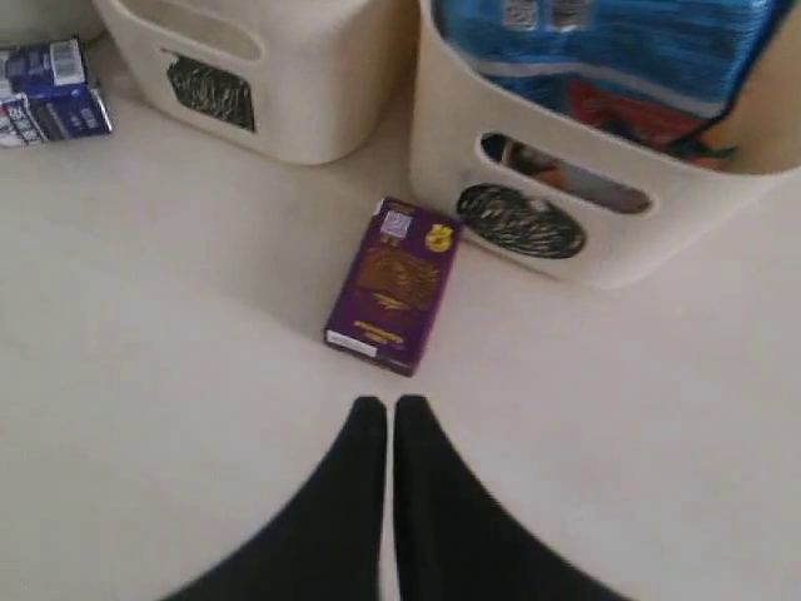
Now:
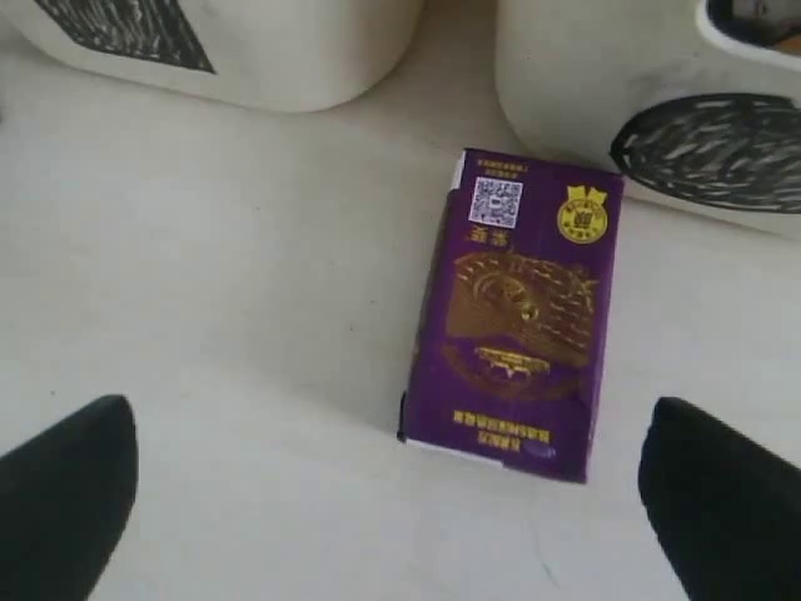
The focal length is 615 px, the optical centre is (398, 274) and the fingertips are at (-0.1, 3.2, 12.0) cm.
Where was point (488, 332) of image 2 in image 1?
[379, 287]
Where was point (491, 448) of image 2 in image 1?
[371, 340]
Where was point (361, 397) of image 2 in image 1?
[305, 323]
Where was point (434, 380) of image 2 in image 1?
[348, 304]
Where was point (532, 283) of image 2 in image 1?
[407, 267]
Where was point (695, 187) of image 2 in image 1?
[498, 236]
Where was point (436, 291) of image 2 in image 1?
[357, 262]
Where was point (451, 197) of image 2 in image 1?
[373, 218]
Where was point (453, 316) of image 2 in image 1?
[363, 276]
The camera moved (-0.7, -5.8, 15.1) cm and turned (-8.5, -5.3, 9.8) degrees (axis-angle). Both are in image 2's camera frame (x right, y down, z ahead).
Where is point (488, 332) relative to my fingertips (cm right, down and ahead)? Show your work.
Same point in image 1: (379, 287)
Lens distortion: small
With the camera's turn undone = (379, 287) rotated by (8.5, 5.3, -9.8) degrees = (431, 194)
Parallax in y = 194 - 332 = -138 px
Pixels from centre = 194 - 274 = -80 px
Depth = (focal length * move down - pixels from centre * move ahead) / parallax = (615 * (-5.8) - (-80) * 15.1) / (-138) = (-3567 - (-1208)) / (-138) = -2359 / (-138) = 17.1 cm
Right of the camera = (x - centre x) * depth / focal length = (488 - 398) * 17.1 / 615 = 2.5 cm
Down from the camera = (y - centre y) * depth / focal length = (332 - 274) * 17.1 / 615 = 1.6 cm
Offset = (right, down, depth) - fingertips = (2.5, 1.6, 17.1) - (-0.1, 3.2, 12.0) = (2.6, -1.6, 5.1) cm
If I closed now, would that point be between the fingertips? no
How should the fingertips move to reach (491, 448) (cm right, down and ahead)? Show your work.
Same point in image 1: (371, 340)
Lens distortion: small
With the camera's turn undone = (371, 340) rotated by (8.5, 5.3, -9.8) degrees = (432, 248)
Parallax in y = 248 - 448 = -200 px
Pixels from centre = 248 - 274 = -26 px
Depth = (focal length * move down - pixels from centre * move ahead) / parallax = (615 * (-5.8) - (-26) * 15.1) / (-200) = (-3567 - (-392.6)) / (-200) = -3174.4 / (-200) = 15.9 cm
Right of the camera = (x - centre x) * depth / focal length = (491 - 398) * 15.9 / 615 = 2.4 cm
Down from the camera = (y - centre y) * depth / focal length = (448 - 274) * 15.9 / 615 = 4.5 cm
Offset = (right, down, depth) - fingertips = (2.4, 4.5, 15.9) - (-0.1, 3.2, 12.0) = (2.5, 1.3, 3.9) cm
If I closed now, would that point be between the fingertips? no
